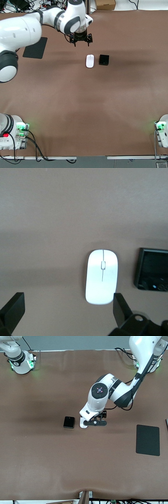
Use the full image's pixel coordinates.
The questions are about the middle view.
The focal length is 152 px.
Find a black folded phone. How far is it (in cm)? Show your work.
Pixel: (156, 270)
Edges: (152, 290), (159, 249)
Size in the image = √((159 - 152)² + (290 - 249)²) = 42 px
Real size ≈ 8.3 cm
Depth = focal length · real size / size in the image = 152 · 8.3 / 42 = 30.0 cm
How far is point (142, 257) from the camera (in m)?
0.29
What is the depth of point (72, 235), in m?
0.28
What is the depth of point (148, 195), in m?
0.28
